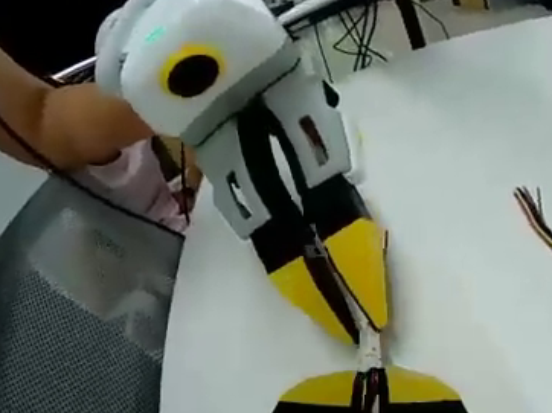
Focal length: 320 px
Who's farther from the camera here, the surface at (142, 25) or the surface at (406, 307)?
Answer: surface at (406, 307)
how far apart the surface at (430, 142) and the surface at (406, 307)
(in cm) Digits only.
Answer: 16.5
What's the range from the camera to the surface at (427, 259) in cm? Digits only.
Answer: 17.1
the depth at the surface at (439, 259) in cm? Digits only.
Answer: 16.7
